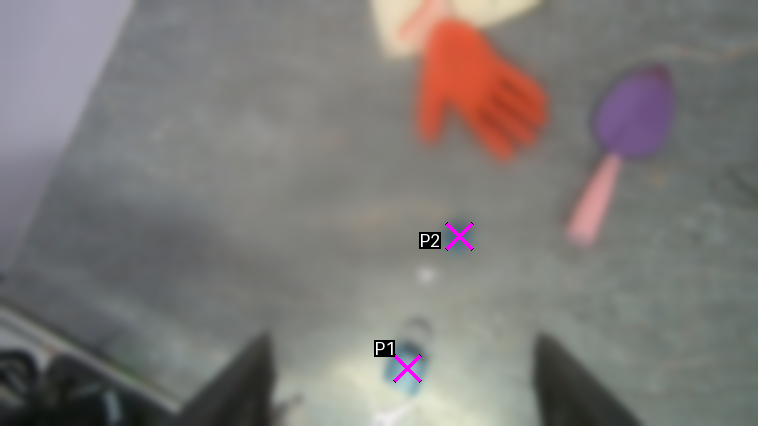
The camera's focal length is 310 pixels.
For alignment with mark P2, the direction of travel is right.
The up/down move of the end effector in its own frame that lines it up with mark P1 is 23.0cm down.
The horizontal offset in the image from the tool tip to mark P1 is 0.8cm to the right.
